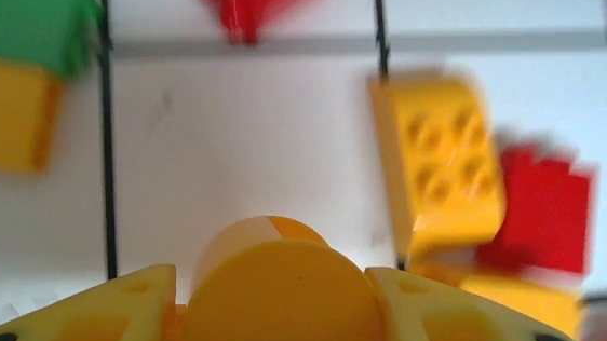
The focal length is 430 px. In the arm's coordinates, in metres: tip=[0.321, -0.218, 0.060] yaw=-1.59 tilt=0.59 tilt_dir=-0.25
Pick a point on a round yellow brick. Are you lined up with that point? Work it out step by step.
Round yellow brick: pixel (261, 250)
Where the gripper would land: (240, 251)
Offset right in the picture ≈ -0.004 m
Offset up in the picture ≈ 0.012 m
Picture right, in the arm's axes = (cos(yaw), sin(yaw)) = (cos(-1.59), sin(-1.59)) = (-0.019, -1.000)
Picture up, in the arm's axes = (-sin(yaw), cos(yaw)) = (1.000, -0.019)
Move = offset right × picture right + offset up × picture up = -0.004 × (-0.019, -1.000) + 0.012 × (1.000, -0.019) = (0.012, 0.004) m
Target = tip + move = (0.321, -0.218) + (0.012, 0.004) = (0.333, -0.214) m
Length of the move = √(0.012² + 0.004²) = 0.013 m
Lined up (within 0.02 m)? 0.013 < 0.02, so yes
